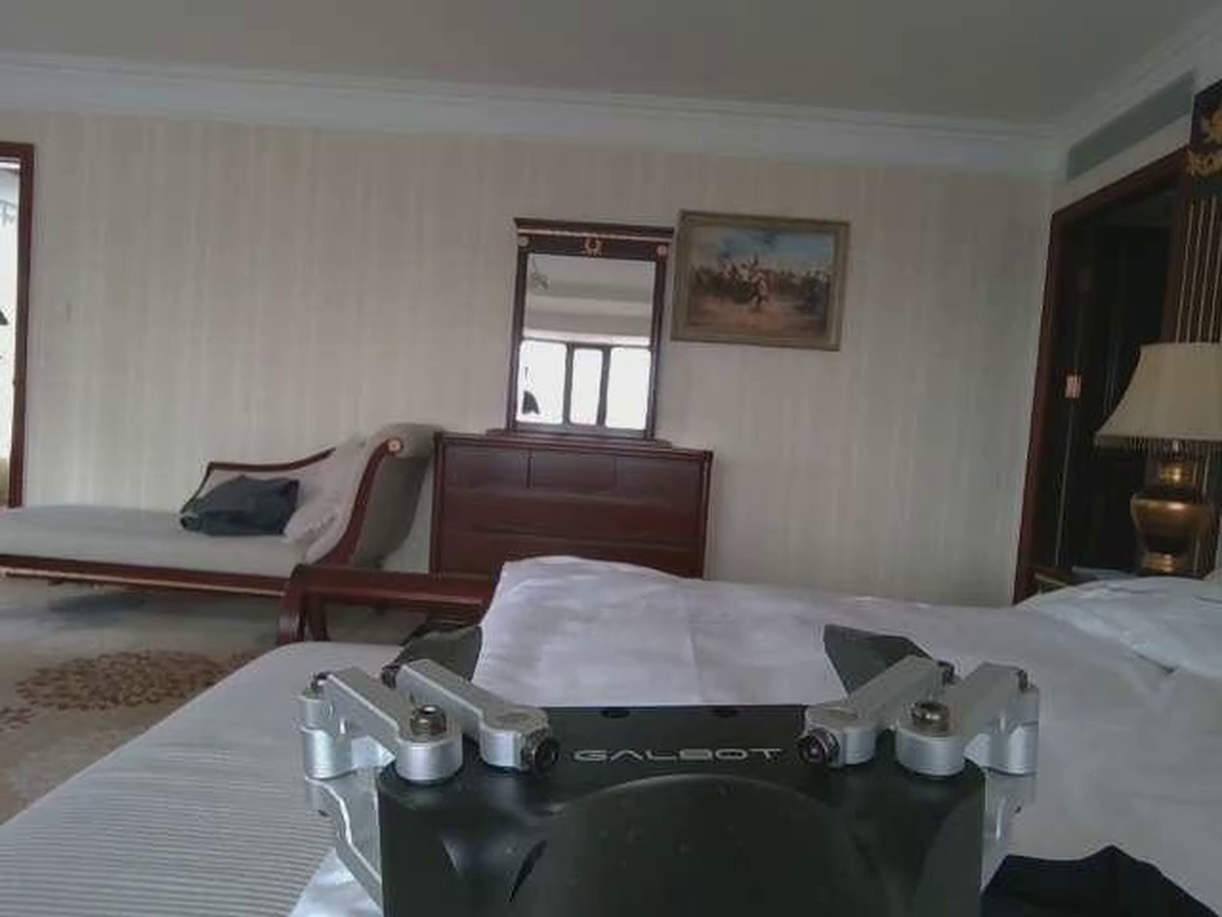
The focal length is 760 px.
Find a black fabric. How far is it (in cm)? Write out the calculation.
Location: (243, 505)
Edge pixels: (186, 506), (294, 506)
Apparent size = 294 - 186 = 108 px
True size ≈ 45.1 cm
Distance from the camera = focal length · true size / apparent size = 760 · 45.1 / 108 = 317.4 cm
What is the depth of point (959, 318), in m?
3.599
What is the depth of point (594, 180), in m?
3.580
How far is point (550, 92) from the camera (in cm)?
351.8
